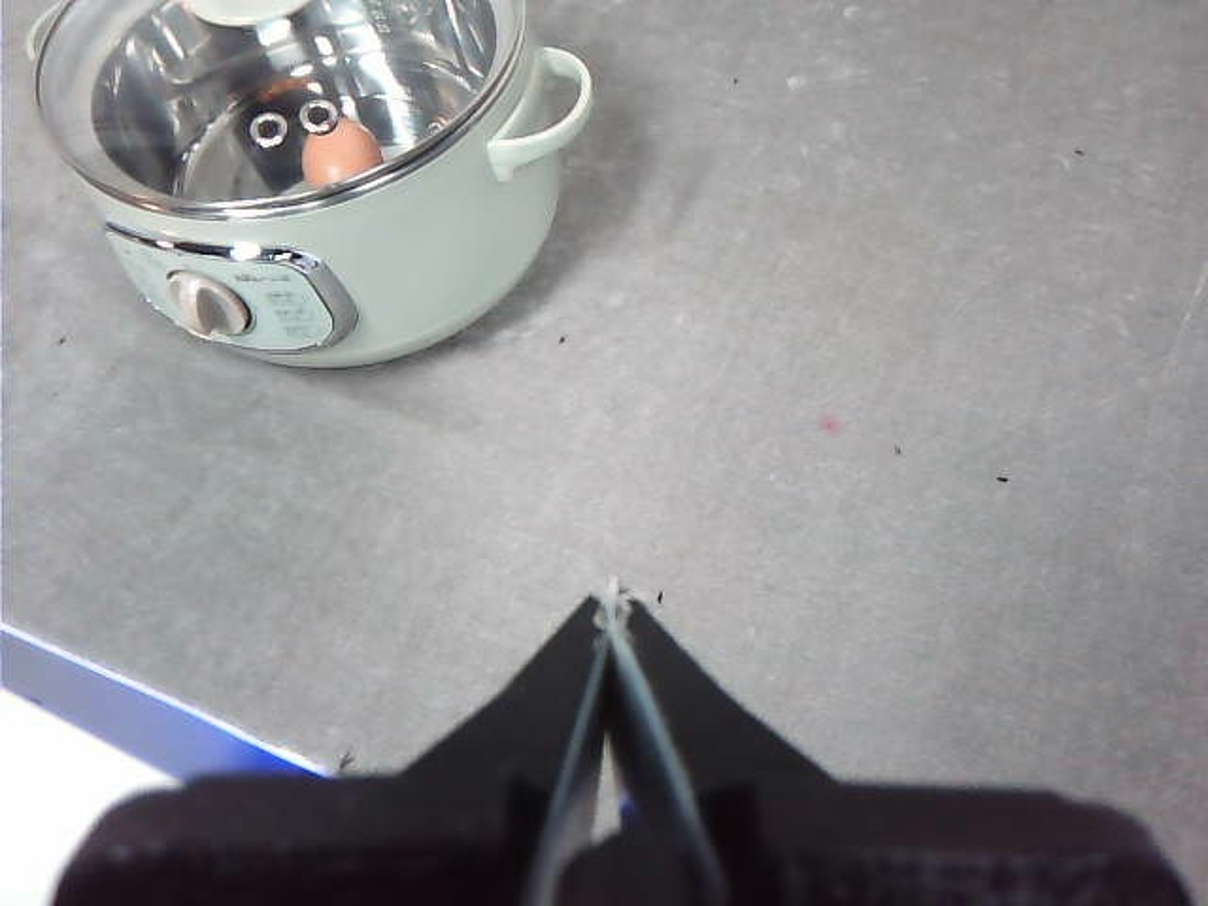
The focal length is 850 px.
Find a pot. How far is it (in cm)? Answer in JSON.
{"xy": [361, 244], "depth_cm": 38.9}
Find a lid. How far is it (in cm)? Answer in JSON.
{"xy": [191, 95], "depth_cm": 46.1}
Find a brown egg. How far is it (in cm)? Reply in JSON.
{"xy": [340, 157], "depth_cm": 46.8}
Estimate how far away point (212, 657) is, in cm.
41.0
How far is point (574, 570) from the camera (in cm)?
42.3
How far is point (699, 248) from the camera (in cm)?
51.3
